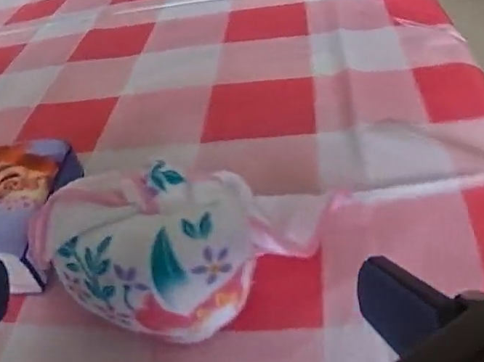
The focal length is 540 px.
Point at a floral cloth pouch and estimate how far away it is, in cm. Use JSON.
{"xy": [158, 249], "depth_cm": 13.6}
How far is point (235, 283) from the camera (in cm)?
14.1
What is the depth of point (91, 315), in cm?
16.8
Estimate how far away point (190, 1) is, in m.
0.387
